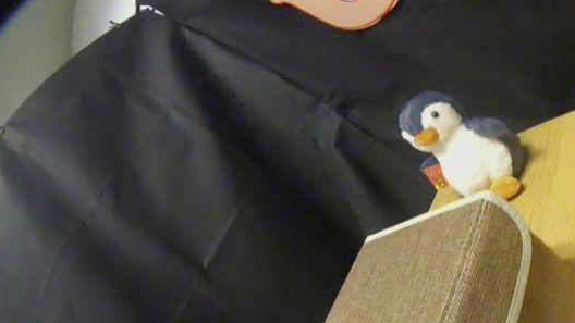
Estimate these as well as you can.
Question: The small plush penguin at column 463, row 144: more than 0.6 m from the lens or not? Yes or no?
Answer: No

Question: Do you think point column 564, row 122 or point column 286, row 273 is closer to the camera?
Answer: Point column 564, row 122

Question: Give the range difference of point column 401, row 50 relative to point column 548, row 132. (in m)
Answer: ~0.255 m

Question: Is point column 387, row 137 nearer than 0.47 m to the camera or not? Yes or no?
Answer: No

